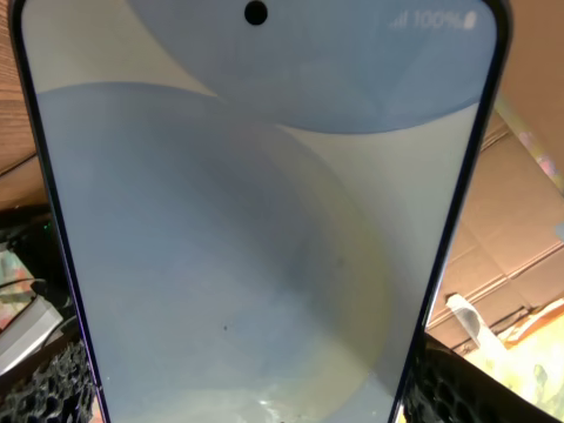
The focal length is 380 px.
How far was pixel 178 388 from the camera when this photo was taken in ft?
0.293

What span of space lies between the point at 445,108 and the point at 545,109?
0.893 meters

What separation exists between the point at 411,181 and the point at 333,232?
0.66 inches

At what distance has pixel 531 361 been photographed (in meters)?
1.008

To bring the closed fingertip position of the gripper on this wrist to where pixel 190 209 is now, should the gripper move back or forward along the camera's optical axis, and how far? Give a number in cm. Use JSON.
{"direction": "back", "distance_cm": 2.4}

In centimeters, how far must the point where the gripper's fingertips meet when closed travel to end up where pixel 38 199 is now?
53.8

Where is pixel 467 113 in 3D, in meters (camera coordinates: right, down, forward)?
(0.030, -0.016, 0.064)

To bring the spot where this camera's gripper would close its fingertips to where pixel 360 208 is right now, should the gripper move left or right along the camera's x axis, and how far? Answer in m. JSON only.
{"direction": "right", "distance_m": 0.022}

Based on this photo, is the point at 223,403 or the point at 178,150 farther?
the point at 223,403

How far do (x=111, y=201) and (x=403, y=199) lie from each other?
0.054 metres

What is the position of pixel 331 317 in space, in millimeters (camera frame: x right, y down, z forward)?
(10, 23, 82)

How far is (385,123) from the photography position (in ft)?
0.213

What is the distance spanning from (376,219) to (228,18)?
4.3cm

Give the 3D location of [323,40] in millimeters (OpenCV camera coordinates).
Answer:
(6, -26, 59)

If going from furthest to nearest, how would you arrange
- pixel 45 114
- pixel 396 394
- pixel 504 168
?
pixel 504 168 > pixel 396 394 > pixel 45 114

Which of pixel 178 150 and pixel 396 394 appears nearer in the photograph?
pixel 178 150

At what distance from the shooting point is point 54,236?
1.675 feet

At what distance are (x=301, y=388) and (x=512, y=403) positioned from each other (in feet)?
0.143

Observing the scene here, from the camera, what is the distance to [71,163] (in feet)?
0.218

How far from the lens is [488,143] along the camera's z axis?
37.26 inches

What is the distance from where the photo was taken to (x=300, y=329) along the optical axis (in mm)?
83

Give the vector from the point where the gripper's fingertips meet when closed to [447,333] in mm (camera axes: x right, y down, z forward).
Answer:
(437, 284, 930)

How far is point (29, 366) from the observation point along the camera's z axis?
2.64 inches

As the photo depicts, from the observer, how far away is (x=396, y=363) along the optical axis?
0.288 feet

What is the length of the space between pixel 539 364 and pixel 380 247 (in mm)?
1191

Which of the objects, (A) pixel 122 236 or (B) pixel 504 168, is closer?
(A) pixel 122 236

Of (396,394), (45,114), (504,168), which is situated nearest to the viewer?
(45,114)
